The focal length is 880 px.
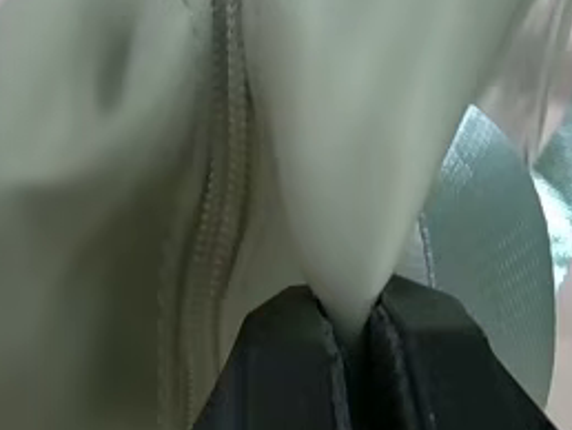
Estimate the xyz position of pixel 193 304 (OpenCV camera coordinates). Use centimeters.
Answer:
(-1.2, 1.1, 11.2)

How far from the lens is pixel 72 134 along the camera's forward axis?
0.105 meters

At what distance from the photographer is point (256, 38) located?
0.099 meters

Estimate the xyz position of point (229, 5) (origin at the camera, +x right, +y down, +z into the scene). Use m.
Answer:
(-0.006, -0.024, 0.102)

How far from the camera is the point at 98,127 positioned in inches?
4.12

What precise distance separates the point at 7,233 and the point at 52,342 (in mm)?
16

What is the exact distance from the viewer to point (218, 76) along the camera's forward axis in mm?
103

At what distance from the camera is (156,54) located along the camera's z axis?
10.2cm

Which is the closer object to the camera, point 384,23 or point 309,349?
point 309,349

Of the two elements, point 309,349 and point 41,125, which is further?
point 41,125

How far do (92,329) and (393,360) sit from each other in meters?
0.051

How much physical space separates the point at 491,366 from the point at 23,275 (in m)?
0.062

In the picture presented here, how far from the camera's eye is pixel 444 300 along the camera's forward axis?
0.083 m

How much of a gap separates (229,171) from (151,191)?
0.034 ft

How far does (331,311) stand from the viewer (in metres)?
0.086

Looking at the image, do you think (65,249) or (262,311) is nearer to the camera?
(262,311)

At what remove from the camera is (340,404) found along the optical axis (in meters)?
0.070

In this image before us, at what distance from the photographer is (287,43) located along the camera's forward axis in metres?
0.097

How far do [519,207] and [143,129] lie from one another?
0.180 ft

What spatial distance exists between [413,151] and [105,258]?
0.041 meters

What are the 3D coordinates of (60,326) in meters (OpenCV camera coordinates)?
(-0.029, 0.014, 0.112)
